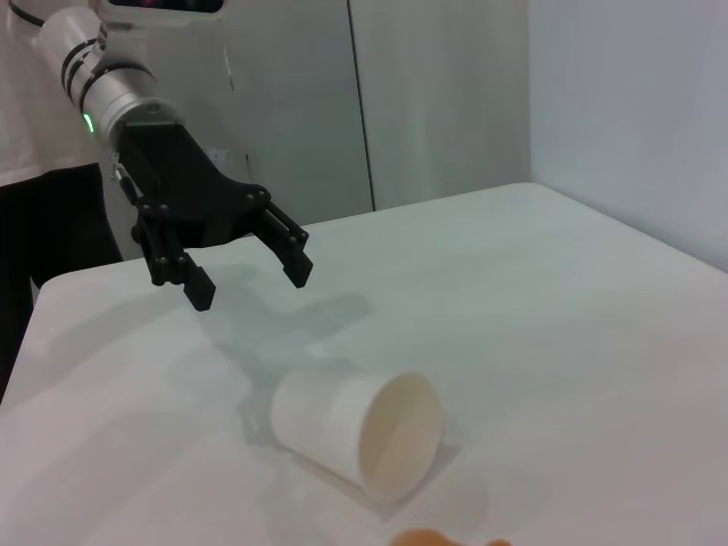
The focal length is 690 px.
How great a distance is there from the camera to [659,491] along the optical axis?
1.266ft

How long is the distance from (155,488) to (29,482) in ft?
0.28

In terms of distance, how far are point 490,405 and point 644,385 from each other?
0.355 ft

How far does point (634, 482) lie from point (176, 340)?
1.243ft

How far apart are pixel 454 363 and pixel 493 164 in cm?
70.7

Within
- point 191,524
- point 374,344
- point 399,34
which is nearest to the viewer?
point 191,524

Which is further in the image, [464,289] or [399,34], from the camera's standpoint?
[399,34]

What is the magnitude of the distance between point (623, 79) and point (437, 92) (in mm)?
625

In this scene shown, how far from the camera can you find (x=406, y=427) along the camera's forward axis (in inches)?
16.64

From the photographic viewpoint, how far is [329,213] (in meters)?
1.87

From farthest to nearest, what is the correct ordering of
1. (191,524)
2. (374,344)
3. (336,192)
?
(336,192) > (374,344) > (191,524)

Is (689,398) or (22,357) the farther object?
(22,357)

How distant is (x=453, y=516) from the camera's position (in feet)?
1.24

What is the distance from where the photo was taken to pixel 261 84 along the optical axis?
1692mm

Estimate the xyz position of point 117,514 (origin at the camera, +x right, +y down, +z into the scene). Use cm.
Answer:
(-14.8, 14.0, 40.5)

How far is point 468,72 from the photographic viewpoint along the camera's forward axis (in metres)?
1.17

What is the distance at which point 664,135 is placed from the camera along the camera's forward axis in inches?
26.25

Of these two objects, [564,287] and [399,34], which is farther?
[399,34]

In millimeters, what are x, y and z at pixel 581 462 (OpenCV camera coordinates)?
(125, 111, 412)

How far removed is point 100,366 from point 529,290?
0.37 metres

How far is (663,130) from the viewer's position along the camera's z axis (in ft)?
2.19

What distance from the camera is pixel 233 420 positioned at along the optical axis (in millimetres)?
480

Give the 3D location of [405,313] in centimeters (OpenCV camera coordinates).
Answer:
(3.0, 3.4, 60.3)
